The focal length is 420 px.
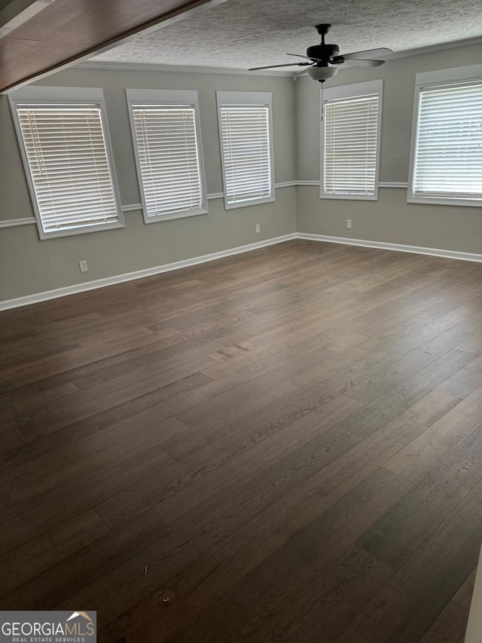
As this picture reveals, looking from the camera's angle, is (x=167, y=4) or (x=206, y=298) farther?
(x=206, y=298)

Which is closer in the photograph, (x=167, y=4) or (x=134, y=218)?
(x=167, y=4)

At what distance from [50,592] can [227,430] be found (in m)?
1.19

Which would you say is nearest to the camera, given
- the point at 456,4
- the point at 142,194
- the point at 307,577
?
the point at 307,577

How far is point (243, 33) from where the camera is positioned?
3.94m

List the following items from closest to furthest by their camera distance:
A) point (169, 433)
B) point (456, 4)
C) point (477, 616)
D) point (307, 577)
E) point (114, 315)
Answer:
point (477, 616) < point (307, 577) < point (169, 433) < point (456, 4) < point (114, 315)

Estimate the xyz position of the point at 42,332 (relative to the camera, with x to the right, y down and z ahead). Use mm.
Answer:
(-1956, 111, 4188)

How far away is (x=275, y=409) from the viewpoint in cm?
271

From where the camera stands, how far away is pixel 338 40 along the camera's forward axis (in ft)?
14.6

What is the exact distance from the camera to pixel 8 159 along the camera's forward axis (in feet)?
14.8

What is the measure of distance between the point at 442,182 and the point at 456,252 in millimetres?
945

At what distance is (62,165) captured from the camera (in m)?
4.85

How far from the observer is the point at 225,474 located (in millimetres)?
2189

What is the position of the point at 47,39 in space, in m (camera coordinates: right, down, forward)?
(-1.04, -1.51, 2.28)

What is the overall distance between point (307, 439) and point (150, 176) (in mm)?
4350

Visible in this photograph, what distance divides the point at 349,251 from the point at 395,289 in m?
1.85

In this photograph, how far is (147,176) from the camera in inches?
217

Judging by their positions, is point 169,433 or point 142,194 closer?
point 169,433

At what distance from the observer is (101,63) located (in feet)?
15.6

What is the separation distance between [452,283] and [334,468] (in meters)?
3.51

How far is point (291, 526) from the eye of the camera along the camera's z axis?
1.86 metres

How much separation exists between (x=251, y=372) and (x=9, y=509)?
175 centimetres

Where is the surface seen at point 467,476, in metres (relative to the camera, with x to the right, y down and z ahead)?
(1.11, 0.76, 2.08)
